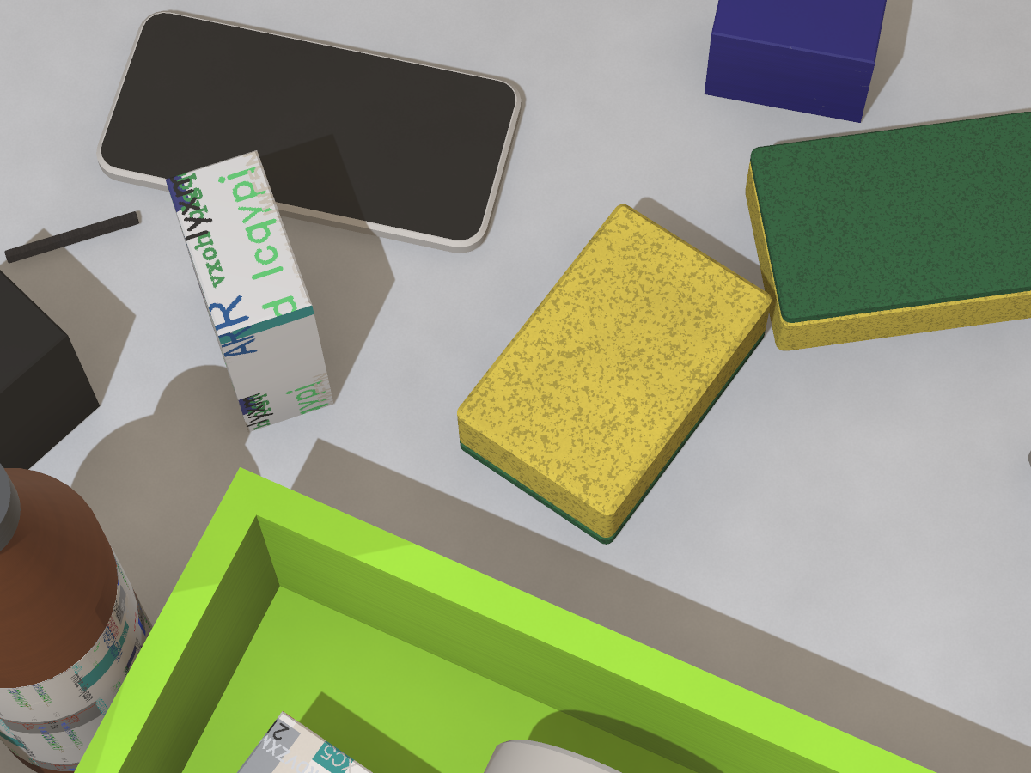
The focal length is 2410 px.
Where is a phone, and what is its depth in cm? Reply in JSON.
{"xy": [316, 128], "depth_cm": 89.0}
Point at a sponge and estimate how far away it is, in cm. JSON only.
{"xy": [613, 373], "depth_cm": 82.4}
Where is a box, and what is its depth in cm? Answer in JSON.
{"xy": [252, 289], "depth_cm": 78.0}
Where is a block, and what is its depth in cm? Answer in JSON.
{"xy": [796, 54], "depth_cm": 86.3}
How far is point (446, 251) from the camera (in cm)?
87.9
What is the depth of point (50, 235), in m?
0.884
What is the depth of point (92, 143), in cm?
89.9
